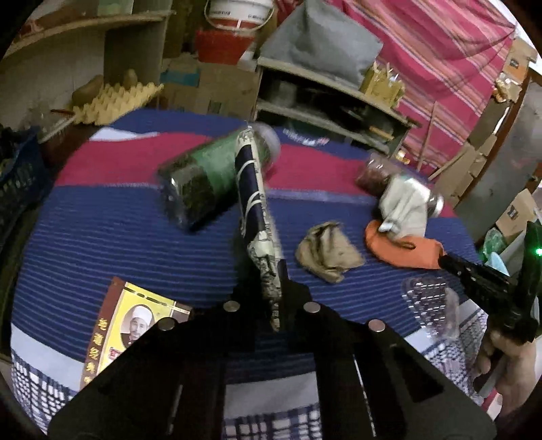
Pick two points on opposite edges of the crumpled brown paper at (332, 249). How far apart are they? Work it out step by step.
True size: about 4.4 cm
Edges: (305, 269), (348, 238)
Apparent size = sqrt((348 - 305)^2 + (269 - 238)^2) = 53 px
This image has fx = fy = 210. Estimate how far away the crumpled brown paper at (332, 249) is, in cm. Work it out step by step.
Depth = focal length * true size / apparent size = 210 * 4.4 / 53 = 17.4 cm
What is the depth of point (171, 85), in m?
0.575
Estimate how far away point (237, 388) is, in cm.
10.2
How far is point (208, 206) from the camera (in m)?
0.165
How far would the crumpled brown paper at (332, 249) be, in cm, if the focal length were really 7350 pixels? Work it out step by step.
Depth = focal length * true size / apparent size = 7350 * 4.4 / 53 = 610.2 cm
